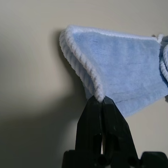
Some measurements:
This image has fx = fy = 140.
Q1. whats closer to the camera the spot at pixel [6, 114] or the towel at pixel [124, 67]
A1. The spot at pixel [6, 114].

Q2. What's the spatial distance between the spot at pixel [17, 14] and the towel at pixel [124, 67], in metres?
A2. 0.119 m.

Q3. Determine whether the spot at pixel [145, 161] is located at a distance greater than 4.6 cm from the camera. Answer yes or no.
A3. Yes.

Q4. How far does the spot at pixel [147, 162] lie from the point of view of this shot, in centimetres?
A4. 6.2 cm.

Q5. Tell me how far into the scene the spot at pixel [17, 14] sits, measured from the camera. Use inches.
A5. 5.2 in.

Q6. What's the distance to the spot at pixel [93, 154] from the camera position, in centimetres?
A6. 6.0 cm.

